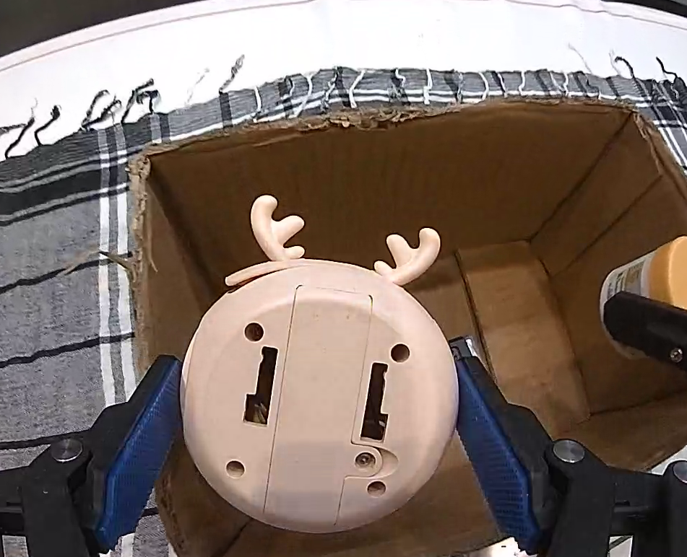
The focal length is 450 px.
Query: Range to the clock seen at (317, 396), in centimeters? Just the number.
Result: 9.8
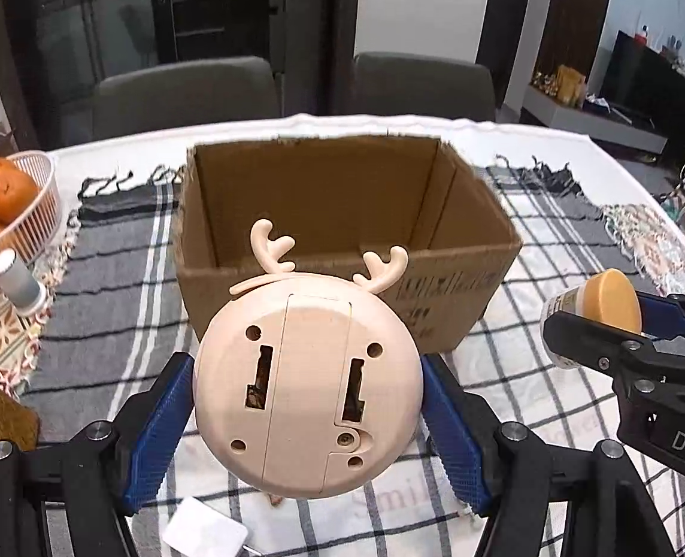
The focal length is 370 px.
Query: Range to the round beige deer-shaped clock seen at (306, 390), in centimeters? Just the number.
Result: 9.7
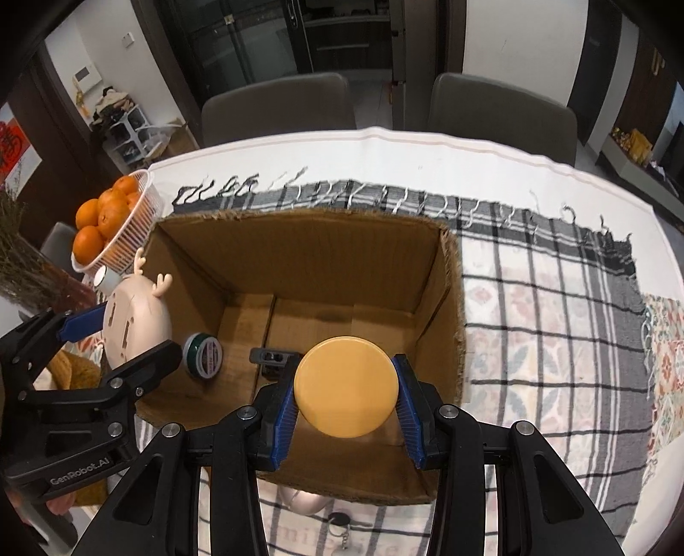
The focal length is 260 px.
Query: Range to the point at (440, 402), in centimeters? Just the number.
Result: 8.2
